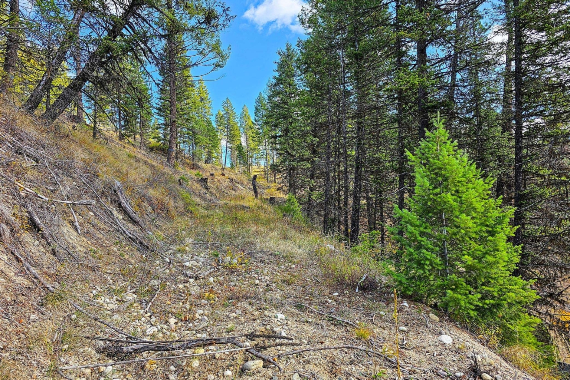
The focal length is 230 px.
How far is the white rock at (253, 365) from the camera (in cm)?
238.3
